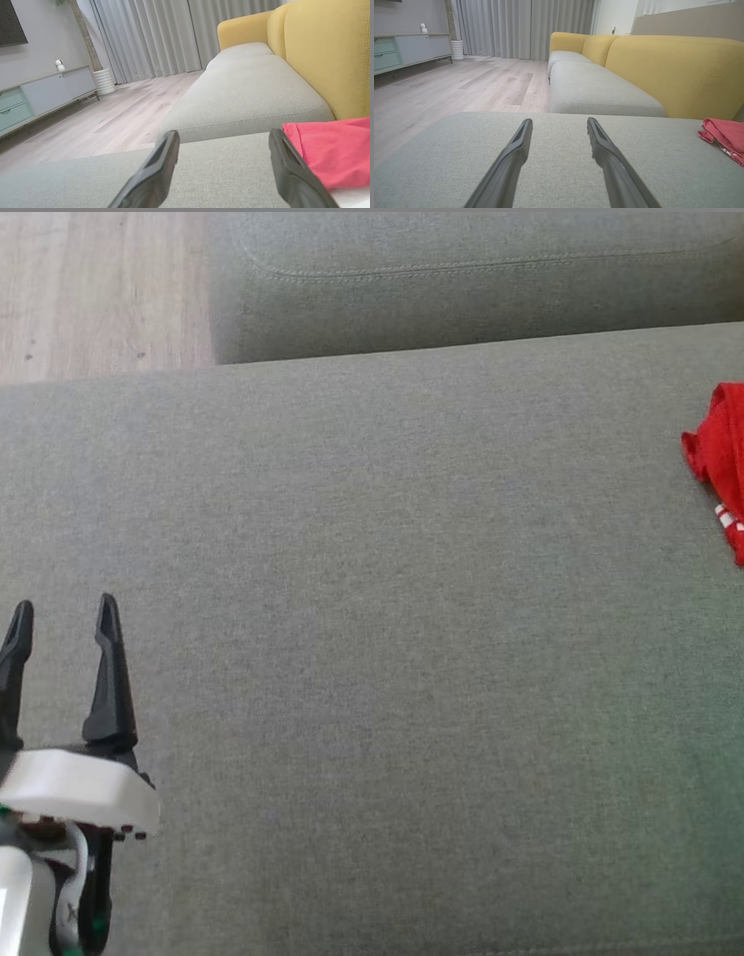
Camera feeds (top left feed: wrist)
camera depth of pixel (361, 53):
18.0in
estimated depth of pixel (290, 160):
3.2in
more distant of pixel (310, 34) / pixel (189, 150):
pixel (310, 34)
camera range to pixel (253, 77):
36.8in
